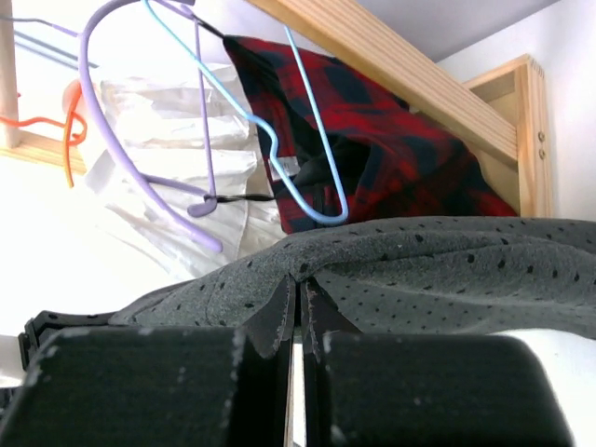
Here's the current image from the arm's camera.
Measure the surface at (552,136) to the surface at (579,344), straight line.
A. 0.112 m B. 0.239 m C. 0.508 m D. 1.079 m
B.
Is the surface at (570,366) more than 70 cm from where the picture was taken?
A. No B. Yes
A.
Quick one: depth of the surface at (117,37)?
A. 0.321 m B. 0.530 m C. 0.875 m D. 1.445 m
B.
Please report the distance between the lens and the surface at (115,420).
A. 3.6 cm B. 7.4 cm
A.
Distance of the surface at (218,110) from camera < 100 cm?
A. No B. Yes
B.
